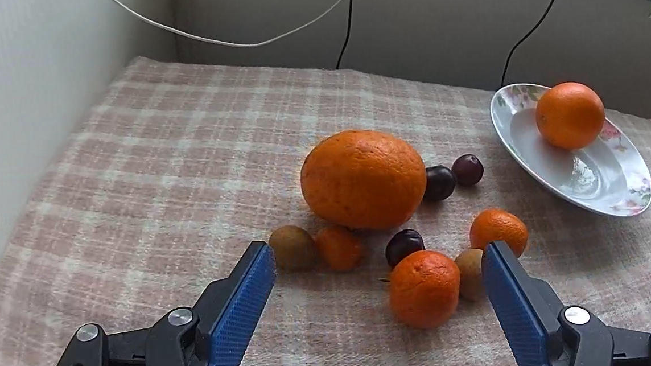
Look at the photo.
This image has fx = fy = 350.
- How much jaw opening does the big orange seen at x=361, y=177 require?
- 6.9 cm
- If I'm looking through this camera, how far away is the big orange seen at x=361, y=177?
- 17.4 cm
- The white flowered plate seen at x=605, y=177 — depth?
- 28.9 cm
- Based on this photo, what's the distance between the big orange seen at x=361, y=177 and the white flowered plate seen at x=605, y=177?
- 25.7 cm
